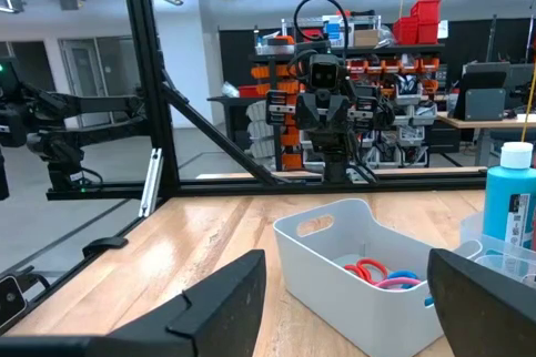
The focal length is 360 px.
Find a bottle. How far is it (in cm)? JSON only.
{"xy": [513, 177], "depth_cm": 34.5}
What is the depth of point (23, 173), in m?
4.603
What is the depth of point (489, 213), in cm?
37.1
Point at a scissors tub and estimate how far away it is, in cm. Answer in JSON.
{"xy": [330, 236], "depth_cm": 46.9}
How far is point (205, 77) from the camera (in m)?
4.934
